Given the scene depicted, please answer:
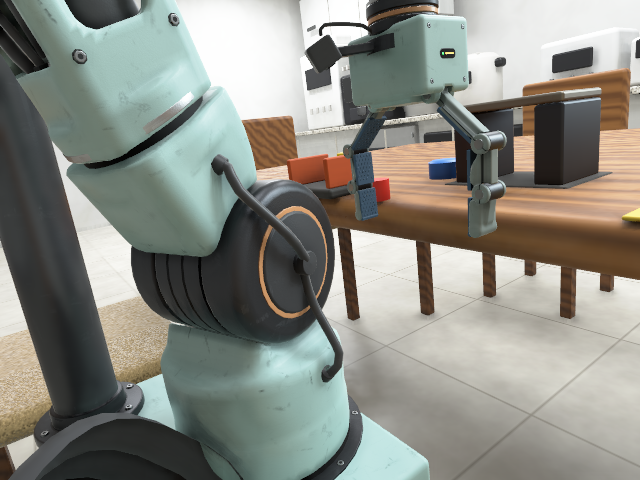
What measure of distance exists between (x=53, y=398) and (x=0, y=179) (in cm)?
18.4

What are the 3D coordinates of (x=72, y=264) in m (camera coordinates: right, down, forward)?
(-0.200, 0.020, 0.345)

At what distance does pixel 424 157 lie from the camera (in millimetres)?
1155

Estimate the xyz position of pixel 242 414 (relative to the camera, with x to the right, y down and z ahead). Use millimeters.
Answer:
(-47, 106, 258)

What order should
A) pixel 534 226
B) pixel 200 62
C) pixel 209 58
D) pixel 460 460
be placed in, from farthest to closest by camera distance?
pixel 209 58 → pixel 460 460 → pixel 534 226 → pixel 200 62

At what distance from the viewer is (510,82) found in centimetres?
454.2

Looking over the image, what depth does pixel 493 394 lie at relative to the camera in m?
1.338

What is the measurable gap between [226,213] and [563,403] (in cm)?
137.4

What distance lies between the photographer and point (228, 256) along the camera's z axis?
0.765 ft

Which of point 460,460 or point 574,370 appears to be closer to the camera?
point 460,460

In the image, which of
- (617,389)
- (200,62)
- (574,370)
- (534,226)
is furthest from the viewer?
(574,370)

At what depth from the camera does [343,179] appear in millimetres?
652

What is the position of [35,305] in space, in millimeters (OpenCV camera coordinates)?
(-223, 51, 334)

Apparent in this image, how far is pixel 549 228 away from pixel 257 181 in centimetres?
27.9

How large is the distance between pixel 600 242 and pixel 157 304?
354mm

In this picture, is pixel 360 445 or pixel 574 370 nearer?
pixel 360 445

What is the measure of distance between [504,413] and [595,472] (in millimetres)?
265

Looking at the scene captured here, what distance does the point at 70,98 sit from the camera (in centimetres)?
18.5

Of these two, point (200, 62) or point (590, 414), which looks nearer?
point (200, 62)

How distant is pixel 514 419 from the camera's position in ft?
4.001

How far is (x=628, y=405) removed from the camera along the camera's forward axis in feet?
3.995

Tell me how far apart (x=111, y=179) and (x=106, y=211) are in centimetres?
4.0

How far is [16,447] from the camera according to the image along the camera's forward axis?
1376mm
